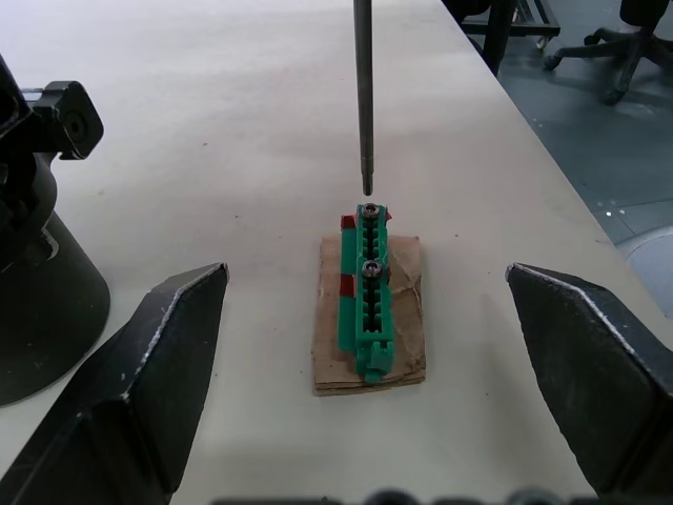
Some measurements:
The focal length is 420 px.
* **nearest pick (point [432, 389], point [169, 201]):** Point [432, 389].
* **range to point [298, 189]:** 15 centimetres.
* **point [206, 102] depth:** 19 centimetres.
* **the small green-and-black block at [368, 296] depth value:** 10 centimetres.
* **distance between the small green-and-black block at [368, 296] and point [298, 189]:** 6 centimetres.
* **point [248, 130] depth estimate:** 17 centimetres.
